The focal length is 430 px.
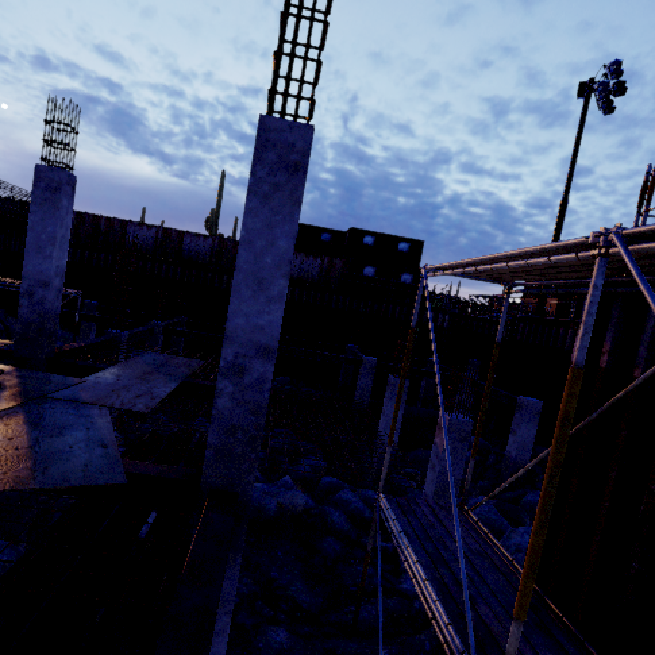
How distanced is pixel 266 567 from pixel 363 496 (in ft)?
16.3

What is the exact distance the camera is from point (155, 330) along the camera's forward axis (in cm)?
1908

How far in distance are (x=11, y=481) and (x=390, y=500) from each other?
553 centimetres

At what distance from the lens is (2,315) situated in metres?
23.4

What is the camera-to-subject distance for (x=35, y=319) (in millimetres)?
9126

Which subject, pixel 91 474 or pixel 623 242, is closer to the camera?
pixel 623 242

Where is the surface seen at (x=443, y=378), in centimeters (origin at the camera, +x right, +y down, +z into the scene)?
(554, 250, 2111)

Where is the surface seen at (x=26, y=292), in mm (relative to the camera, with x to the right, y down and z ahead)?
(-6561, -755, 9061)

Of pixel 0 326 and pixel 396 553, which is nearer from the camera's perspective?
pixel 396 553

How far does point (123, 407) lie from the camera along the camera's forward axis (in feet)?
22.8

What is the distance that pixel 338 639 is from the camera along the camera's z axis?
752 centimetres

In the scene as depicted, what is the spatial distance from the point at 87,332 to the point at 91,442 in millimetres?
20927

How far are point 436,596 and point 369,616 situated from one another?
4047 millimetres

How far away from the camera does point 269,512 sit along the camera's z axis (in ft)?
34.8

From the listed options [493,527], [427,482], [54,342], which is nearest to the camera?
[54,342]

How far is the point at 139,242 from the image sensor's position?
28169 mm

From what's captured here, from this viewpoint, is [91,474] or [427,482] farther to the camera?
[427,482]

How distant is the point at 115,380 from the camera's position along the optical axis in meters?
8.49

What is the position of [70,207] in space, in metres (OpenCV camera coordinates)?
(-5.80, -2.70, 9.50)

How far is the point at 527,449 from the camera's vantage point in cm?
1614

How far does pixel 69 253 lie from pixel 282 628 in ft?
90.6

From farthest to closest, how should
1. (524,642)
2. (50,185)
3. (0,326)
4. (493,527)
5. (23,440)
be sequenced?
1. (0,326)
2. (493,527)
3. (50,185)
4. (23,440)
5. (524,642)

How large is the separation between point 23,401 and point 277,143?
17.3 ft
